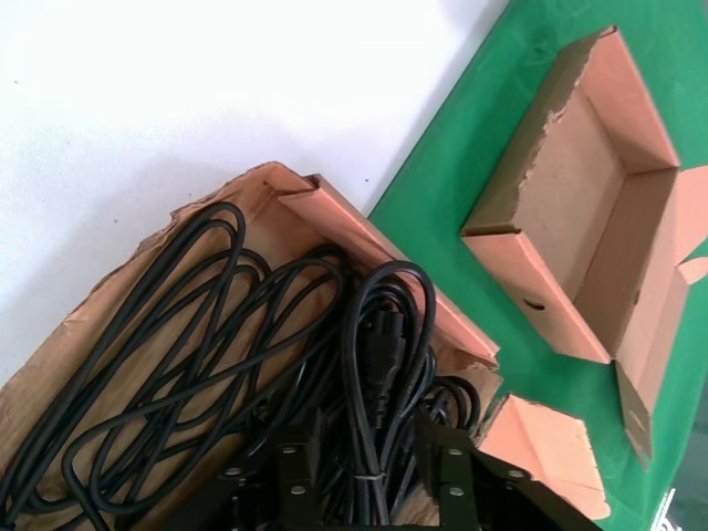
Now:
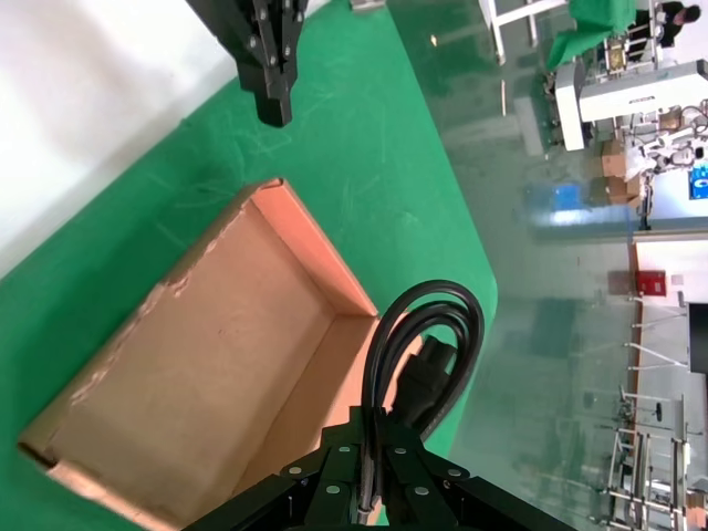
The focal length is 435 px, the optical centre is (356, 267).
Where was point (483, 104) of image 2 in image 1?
out of view
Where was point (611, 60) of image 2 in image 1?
out of view
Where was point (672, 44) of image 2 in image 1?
out of view
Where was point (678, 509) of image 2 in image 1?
out of view
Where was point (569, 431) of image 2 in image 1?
out of view
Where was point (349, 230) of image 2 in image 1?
hidden
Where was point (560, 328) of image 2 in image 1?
out of view
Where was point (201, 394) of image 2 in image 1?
[546, 227]
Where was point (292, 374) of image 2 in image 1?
[599, 224]
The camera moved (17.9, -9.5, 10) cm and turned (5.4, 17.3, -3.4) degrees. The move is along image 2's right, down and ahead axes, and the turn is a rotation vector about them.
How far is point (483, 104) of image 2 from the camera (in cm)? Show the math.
In image 1: out of view, so can't triangulate
Depth ≈ 302.7 cm
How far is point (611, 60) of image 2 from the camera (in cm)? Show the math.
In image 1: out of view, so can't triangulate
Depth ≈ 546.7 cm
